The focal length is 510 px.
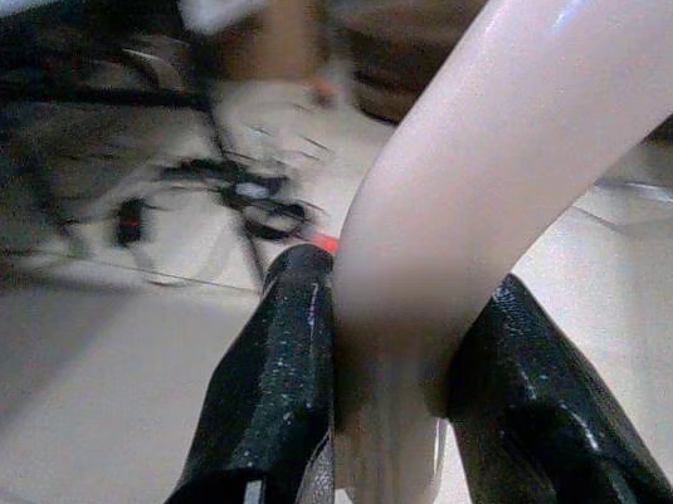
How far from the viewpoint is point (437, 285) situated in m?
0.061

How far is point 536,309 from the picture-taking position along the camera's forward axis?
70 millimetres

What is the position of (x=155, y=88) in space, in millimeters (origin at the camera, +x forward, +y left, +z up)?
(818, 293, 265)

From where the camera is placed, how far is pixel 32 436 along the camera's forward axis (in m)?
0.848

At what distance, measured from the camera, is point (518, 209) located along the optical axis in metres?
0.058

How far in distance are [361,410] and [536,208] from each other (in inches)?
1.51

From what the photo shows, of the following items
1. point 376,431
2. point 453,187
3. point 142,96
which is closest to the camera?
point 453,187

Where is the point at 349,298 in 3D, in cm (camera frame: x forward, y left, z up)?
(6.8, -0.2, -0.6)

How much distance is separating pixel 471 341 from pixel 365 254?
2.0 cm

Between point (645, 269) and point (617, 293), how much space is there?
0.089 m

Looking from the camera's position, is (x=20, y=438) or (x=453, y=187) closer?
(x=453, y=187)

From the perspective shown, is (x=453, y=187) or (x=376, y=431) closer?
(x=453, y=187)

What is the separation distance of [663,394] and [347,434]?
87.0 centimetres

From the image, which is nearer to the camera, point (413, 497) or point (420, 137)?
point (420, 137)

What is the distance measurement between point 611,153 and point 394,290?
0.030 m

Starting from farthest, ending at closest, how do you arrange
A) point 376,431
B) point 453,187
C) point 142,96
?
point 142,96 > point 376,431 > point 453,187

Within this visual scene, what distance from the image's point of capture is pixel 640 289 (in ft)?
2.985

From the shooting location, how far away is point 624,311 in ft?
2.892

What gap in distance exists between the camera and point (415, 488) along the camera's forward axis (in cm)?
9.5

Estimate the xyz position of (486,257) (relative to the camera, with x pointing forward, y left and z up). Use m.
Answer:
(0.060, -0.018, -0.001)

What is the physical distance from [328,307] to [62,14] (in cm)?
58.5

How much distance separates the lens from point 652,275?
3.053 feet

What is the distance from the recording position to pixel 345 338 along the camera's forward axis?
7.0 centimetres
